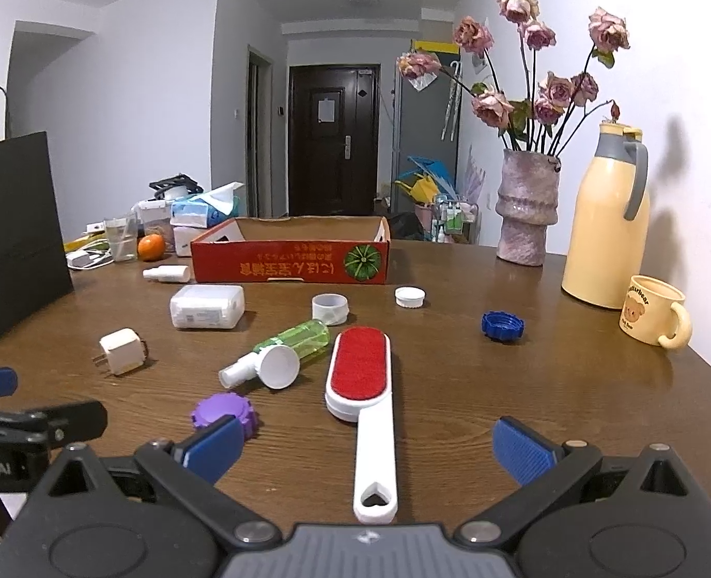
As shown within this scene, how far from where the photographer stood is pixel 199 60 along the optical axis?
8.307 ft

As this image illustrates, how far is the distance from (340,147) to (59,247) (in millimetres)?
4613

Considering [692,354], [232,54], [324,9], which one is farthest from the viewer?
[324,9]

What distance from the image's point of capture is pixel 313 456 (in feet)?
0.879

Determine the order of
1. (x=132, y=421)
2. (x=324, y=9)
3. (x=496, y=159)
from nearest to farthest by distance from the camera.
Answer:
1. (x=132, y=421)
2. (x=496, y=159)
3. (x=324, y=9)

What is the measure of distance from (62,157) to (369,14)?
146.49 inches

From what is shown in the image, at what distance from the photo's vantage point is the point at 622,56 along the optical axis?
632 mm

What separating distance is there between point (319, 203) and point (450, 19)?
2.914 metres

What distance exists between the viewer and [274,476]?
0.808ft

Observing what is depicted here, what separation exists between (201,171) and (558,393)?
3101 millimetres

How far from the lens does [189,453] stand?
0.090 meters

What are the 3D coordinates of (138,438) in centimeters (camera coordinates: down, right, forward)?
(12.1, -18.6, 27.1)

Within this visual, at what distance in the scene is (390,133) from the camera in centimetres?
472.8

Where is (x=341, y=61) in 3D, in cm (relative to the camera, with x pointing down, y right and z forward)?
(-297.8, -20.2, 438.9)

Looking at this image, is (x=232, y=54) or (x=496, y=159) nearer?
(x=496, y=159)

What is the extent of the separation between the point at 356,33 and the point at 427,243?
14.919ft

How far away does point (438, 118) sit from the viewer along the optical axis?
3027 mm

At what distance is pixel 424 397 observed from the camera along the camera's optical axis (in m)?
0.340

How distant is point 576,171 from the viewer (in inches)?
39.37

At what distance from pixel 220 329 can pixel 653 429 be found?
504 millimetres

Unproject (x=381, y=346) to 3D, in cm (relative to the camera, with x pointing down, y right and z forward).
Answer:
(5.5, 2.5, 36.9)

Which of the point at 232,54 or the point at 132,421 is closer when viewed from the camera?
the point at 132,421

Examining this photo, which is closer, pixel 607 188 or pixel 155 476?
pixel 155 476
